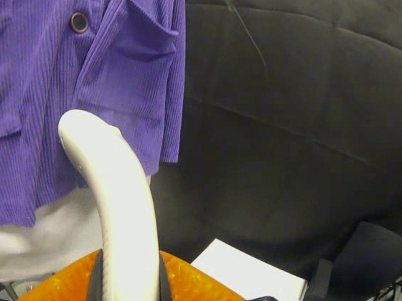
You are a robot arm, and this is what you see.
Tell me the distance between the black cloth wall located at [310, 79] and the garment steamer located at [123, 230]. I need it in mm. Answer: Approximately 615mm.
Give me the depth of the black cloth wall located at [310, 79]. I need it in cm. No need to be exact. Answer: That's 55cm.
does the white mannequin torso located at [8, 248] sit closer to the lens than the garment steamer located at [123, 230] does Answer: no
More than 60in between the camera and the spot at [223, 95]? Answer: no
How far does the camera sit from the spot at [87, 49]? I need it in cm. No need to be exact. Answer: Its depth is about 16cm.
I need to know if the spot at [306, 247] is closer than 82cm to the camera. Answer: yes
